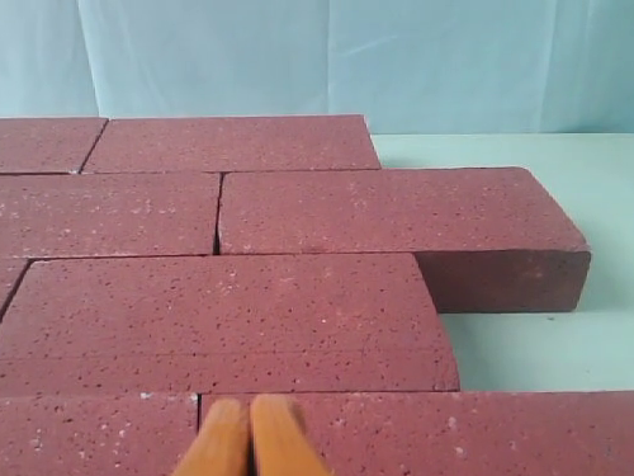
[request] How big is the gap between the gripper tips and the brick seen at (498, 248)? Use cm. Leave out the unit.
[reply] 31.6
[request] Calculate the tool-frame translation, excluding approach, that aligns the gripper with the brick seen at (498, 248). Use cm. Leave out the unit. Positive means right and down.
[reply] (15.6, 4.7)
